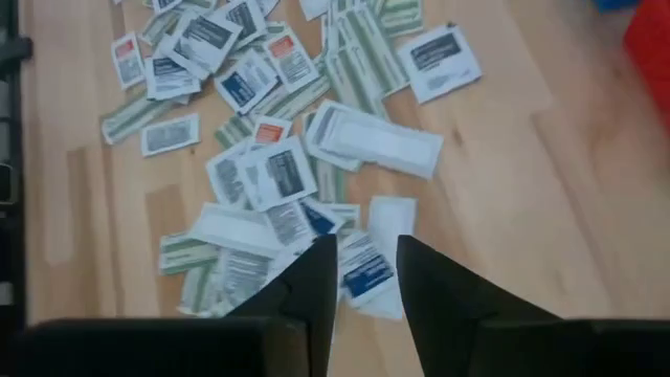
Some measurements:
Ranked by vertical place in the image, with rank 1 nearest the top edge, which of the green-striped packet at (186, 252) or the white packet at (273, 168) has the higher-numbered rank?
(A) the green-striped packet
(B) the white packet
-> A
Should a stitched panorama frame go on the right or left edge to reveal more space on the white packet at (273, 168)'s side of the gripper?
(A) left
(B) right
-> A
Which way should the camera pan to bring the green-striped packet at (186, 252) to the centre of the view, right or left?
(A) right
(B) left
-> B
